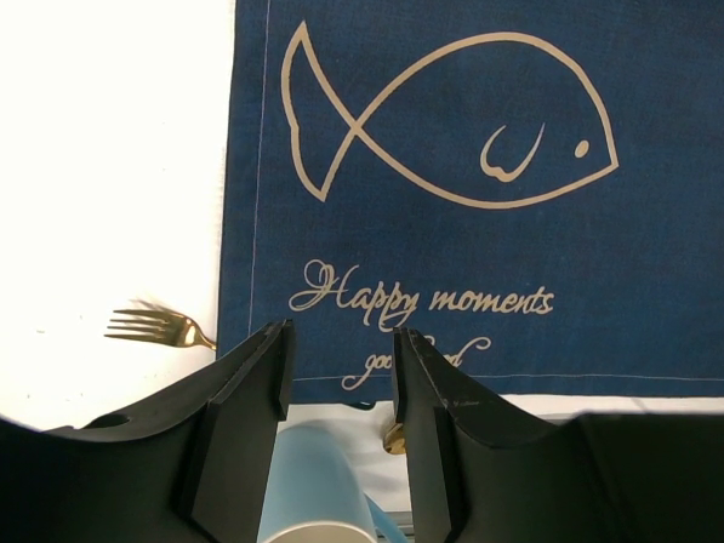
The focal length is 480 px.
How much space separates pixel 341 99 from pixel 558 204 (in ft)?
0.547

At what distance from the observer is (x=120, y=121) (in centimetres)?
26.7

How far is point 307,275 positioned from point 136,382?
0.139 m

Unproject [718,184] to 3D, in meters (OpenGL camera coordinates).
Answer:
(0.265, 0.064, -0.353)

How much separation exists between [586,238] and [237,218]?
24.6 cm

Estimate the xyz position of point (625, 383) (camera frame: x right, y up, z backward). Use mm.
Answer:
(224, -95, -401)

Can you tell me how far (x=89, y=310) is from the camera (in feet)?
0.979

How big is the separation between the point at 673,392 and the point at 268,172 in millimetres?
391

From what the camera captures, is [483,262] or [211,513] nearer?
[211,513]

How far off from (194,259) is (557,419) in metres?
0.319

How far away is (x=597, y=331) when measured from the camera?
1.238 feet

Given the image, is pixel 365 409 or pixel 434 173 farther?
pixel 365 409

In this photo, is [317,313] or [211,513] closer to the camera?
[211,513]

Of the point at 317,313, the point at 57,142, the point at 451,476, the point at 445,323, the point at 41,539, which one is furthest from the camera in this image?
the point at 445,323

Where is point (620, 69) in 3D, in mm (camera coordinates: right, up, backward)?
(167, 131, -309)

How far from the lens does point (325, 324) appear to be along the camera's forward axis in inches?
13.01

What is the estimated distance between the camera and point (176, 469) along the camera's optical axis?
0.066 meters

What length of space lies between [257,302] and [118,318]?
8.9 cm

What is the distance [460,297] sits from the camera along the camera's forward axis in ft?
1.130

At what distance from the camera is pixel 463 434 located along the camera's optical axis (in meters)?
0.066

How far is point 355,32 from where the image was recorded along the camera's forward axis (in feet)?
0.895

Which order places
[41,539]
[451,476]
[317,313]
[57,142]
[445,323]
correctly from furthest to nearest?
1. [445,323]
2. [317,313]
3. [57,142]
4. [451,476]
5. [41,539]

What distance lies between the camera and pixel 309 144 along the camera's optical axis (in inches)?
11.36
